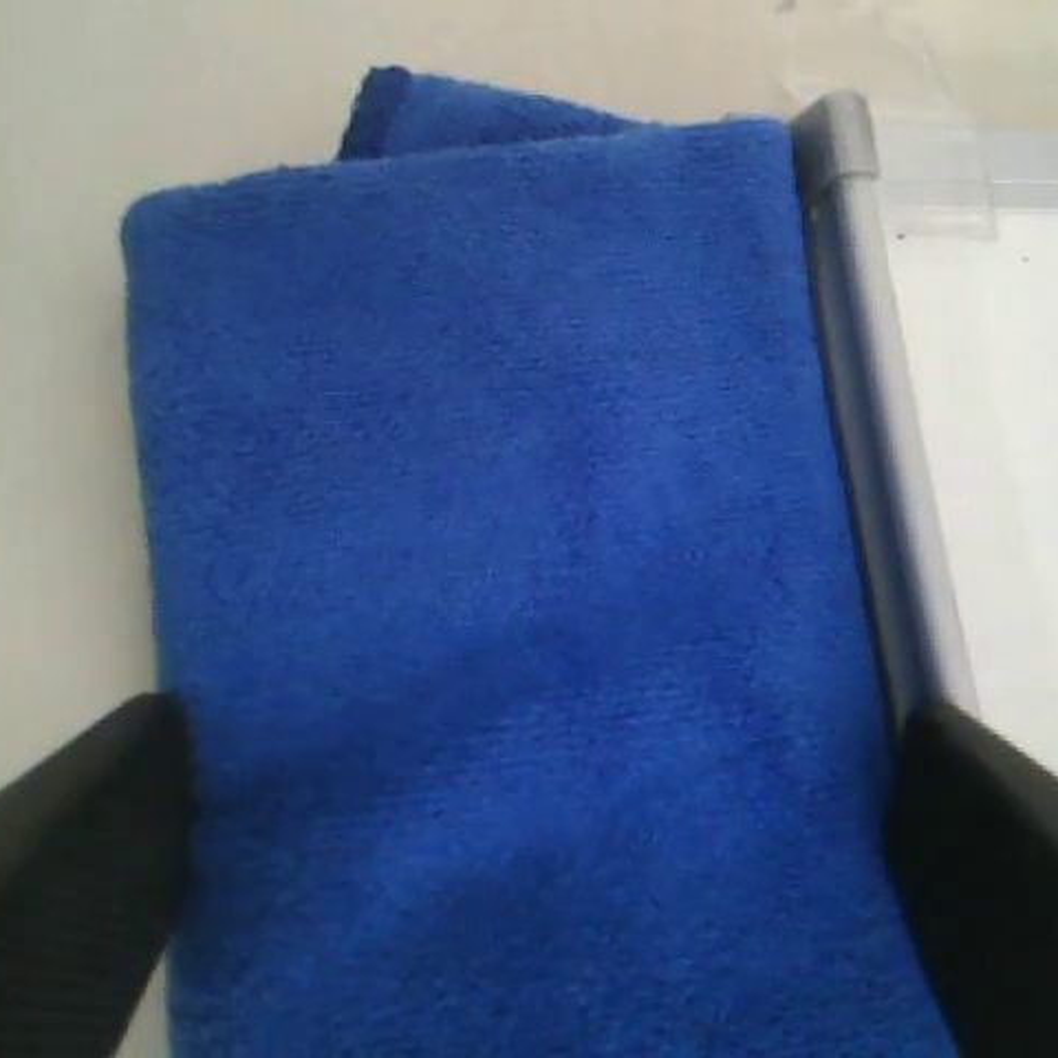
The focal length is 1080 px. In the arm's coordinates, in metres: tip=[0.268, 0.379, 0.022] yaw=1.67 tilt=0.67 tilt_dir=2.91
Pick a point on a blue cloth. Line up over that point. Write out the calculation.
Blue cloth: pixel (508, 554)
Going straight down, the gripper lands at: (562, 774)
Gap right in the image ≈ -0.009 m
Gap up in the image ≈ 0.023 m
Image right, in the arm's axes = (cos(yaw), sin(yaw)) = (cos(1.67), sin(1.67)) = (-0.099, 0.995)
Image up, in the arm's axes = (-sin(yaw), cos(yaw)) = (-0.995, -0.099)
Move = gap right × image right + gap up × image up = -0.009 × (-0.099, 0.995) + 0.023 × (-0.995, -0.099) = (-0.022, -0.011) m
New position = tip + move = (0.268, 0.379) + (-0.022, -0.011) = (0.246, 0.368) m
Distance to move = √((-0.022)² + (-0.011)²) = 0.025 m
Lined up before the move (within 0.02 m)? 0.025 ≥ 0.02, so no
